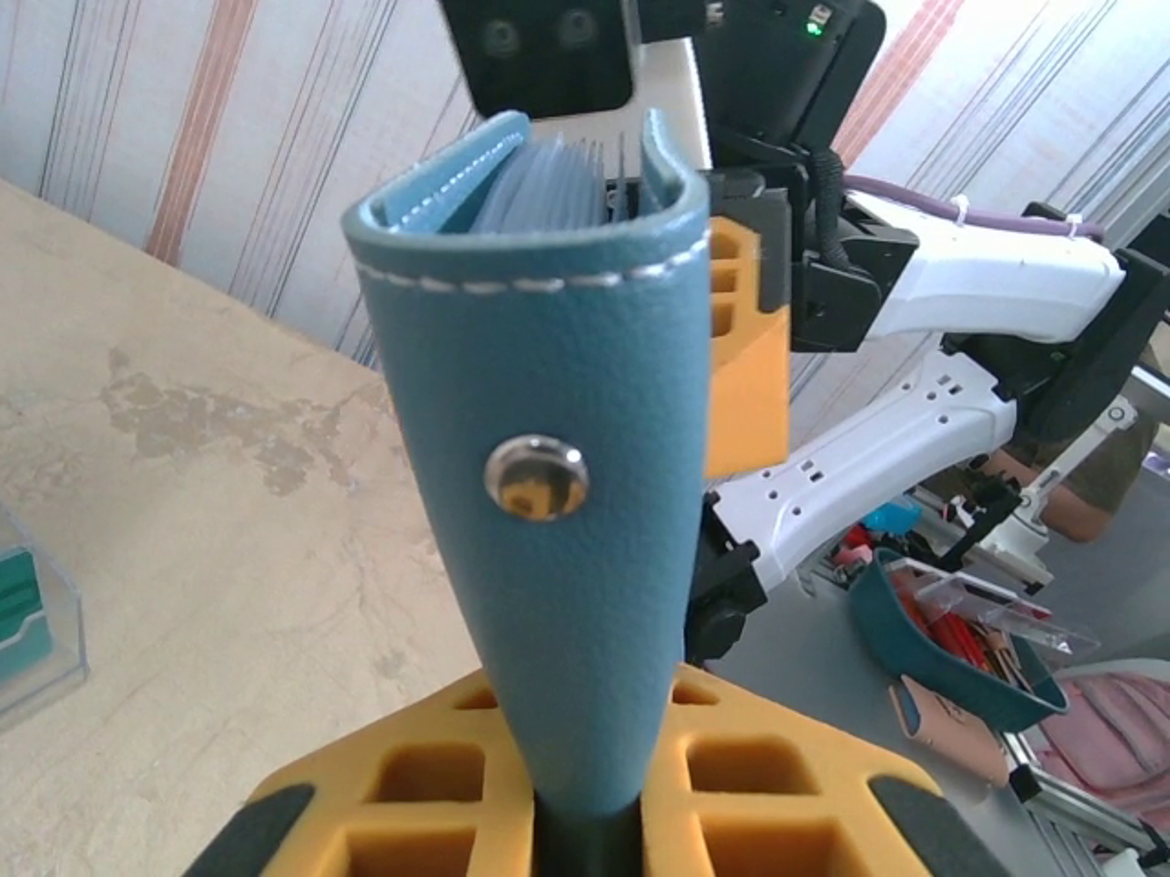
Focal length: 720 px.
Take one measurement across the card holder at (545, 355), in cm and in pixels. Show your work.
True size ≈ 2.0 cm
Opposite edges: (423, 500), (705, 421)
Size in the image = √((705 - 423)² + (500 - 421)²) = 293 px
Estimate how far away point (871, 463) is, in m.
0.450
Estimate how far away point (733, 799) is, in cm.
5.9
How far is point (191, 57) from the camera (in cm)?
63.0
